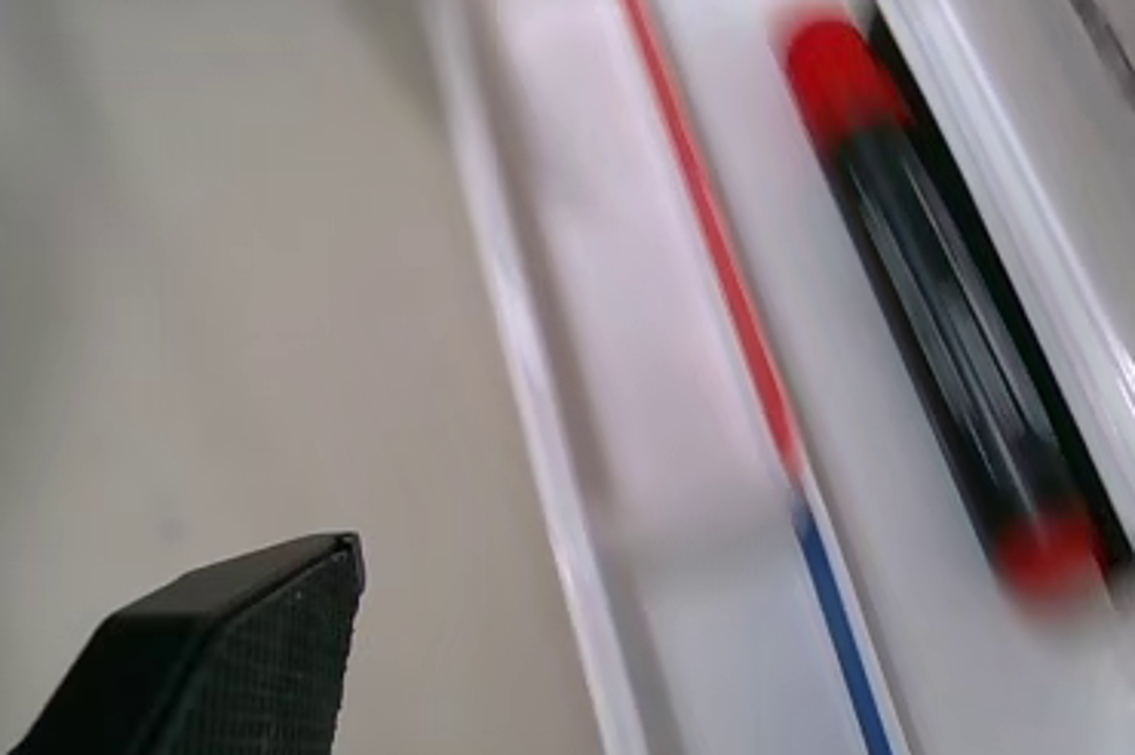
In the real world, how wide is the red marker at [977, 388]?

around 0.017m

